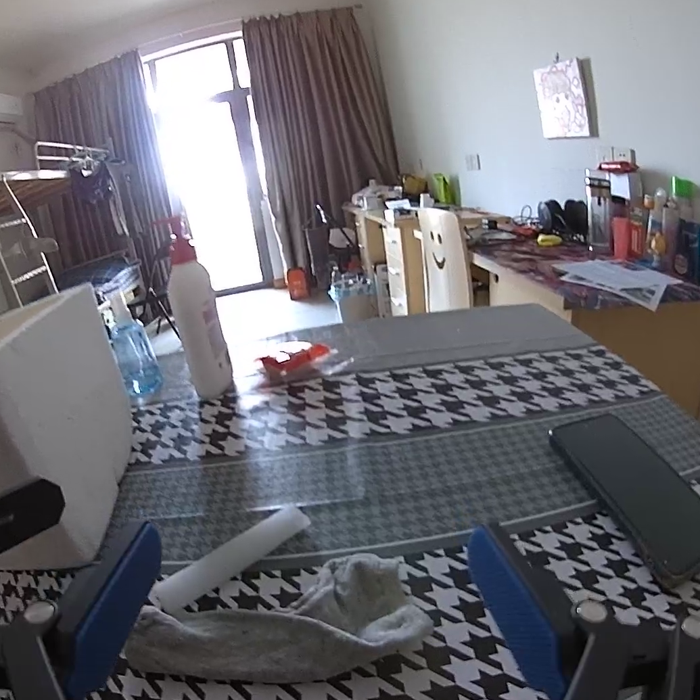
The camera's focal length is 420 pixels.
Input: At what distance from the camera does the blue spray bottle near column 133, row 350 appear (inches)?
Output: 18.1
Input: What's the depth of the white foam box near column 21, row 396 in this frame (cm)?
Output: 19.9
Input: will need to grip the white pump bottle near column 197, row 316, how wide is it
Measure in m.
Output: 0.043
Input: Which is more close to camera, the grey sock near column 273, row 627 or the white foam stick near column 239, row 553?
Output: grey sock
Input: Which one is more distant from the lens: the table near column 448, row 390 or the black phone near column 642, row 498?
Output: table
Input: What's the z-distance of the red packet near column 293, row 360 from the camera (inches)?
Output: 16.9
